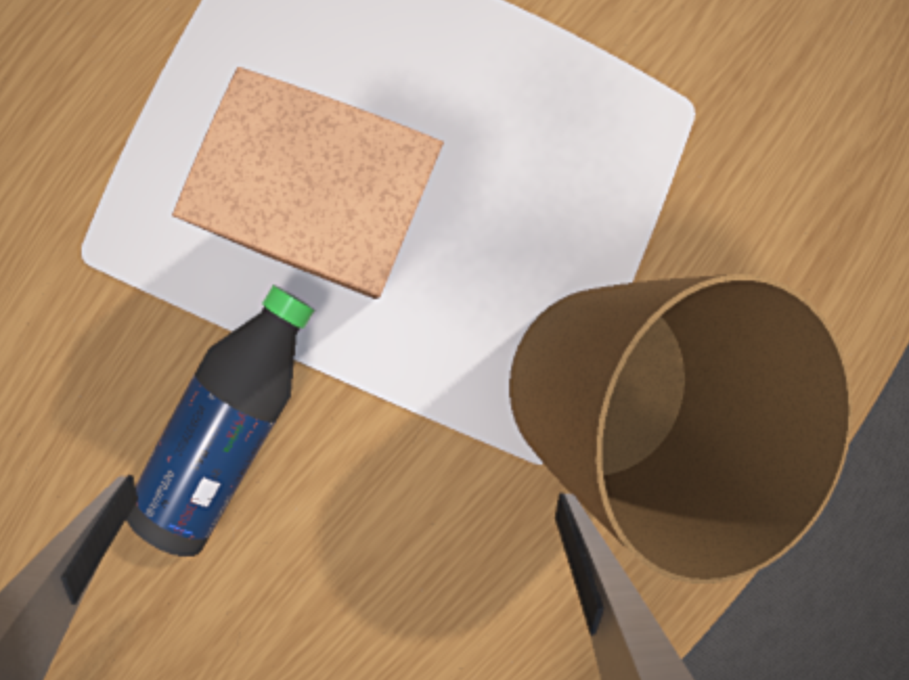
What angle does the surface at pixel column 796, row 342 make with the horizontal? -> 90 deg.
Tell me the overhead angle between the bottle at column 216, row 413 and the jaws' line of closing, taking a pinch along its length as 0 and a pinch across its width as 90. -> 60 deg.
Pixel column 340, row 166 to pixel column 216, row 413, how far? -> 192 mm.
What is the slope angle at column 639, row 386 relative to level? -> 0 deg.
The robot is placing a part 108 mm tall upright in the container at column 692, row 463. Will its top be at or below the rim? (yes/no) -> Yes.
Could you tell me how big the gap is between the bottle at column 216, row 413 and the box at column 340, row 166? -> 14 mm.
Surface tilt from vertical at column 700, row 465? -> 1 deg.
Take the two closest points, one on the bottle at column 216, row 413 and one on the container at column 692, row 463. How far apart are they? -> 130 mm.
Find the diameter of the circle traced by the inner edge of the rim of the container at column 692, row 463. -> 134 mm.
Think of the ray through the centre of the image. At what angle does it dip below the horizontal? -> 82 deg.
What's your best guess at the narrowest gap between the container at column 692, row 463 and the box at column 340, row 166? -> 95 mm.
